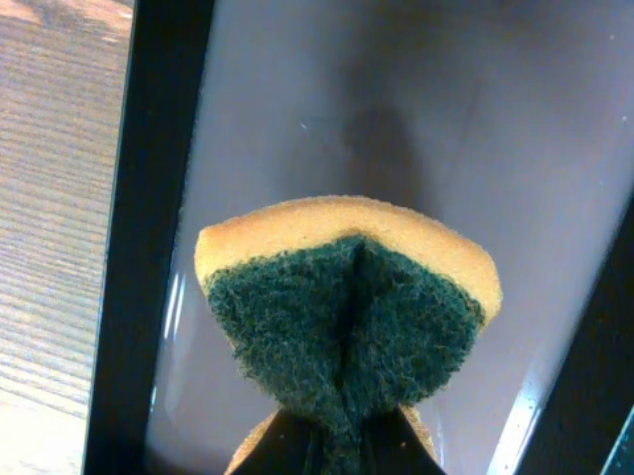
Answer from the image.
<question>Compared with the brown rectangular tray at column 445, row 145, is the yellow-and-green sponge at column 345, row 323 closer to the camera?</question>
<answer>yes</answer>
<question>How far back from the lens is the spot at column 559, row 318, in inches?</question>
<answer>6.8in</answer>
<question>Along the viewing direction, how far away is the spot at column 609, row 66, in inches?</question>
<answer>5.9in</answer>
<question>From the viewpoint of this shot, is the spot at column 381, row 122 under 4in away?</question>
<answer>no</answer>
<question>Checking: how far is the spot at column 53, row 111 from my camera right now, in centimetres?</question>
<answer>18.3cm</answer>
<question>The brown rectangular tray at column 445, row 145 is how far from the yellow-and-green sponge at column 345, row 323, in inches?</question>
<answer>4.2in</answer>
